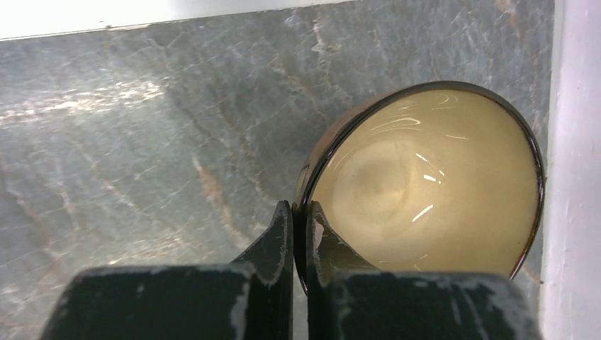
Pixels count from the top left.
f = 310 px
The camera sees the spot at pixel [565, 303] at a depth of 15 inches.
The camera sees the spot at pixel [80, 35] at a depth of 7 inches.
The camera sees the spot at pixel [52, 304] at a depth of 8 inches.
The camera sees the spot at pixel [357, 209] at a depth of 7 inches.
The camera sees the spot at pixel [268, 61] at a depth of 8 inches.
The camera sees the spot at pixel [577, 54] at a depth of 12 inches.
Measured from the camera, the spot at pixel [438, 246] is 7 inches away.
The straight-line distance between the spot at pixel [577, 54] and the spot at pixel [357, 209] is 12 inches.
